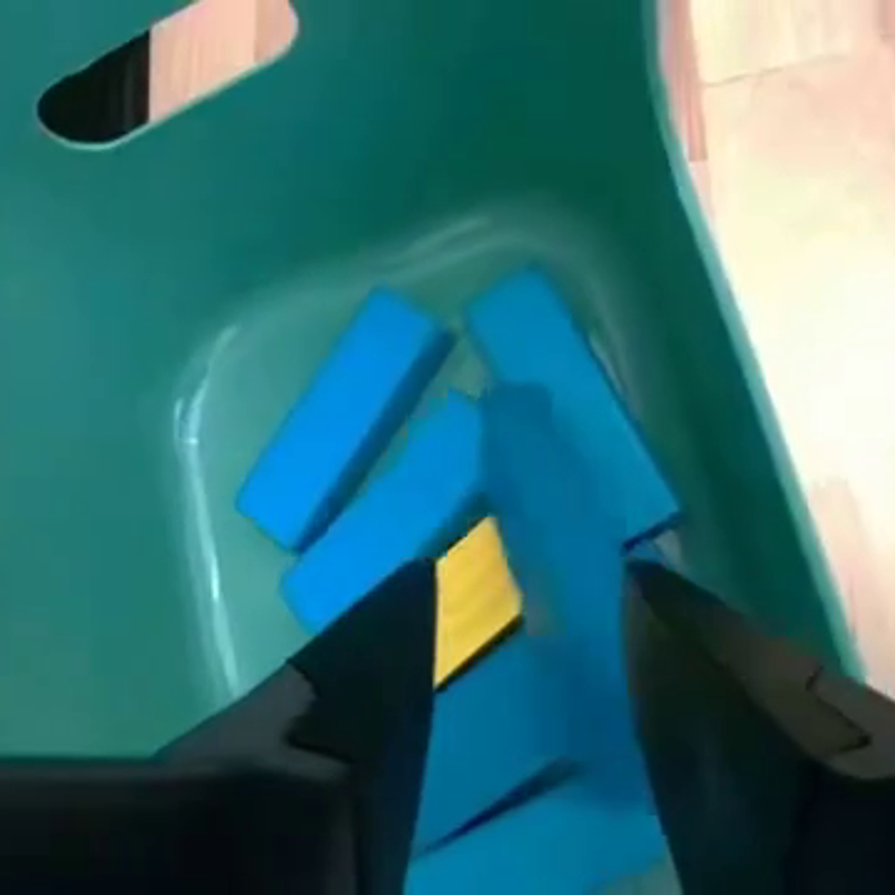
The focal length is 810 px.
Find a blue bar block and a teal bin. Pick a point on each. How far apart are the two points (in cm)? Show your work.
Blue bar block: pixel (351, 411), depth ≈ 22.0 cm
Teal bin: pixel (36, 314), depth ≈ 20.4 cm
Gap across the image ≈ 8.2 cm
Depth gap = 22.0 − 20.4 = 1.6 cm
Straight-line distance = √(gap across the image² + depth gap²) = √(8.2² + 1.6²) = 8.4 cm
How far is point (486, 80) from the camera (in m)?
0.172
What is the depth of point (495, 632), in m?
0.200
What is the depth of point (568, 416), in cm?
19.6
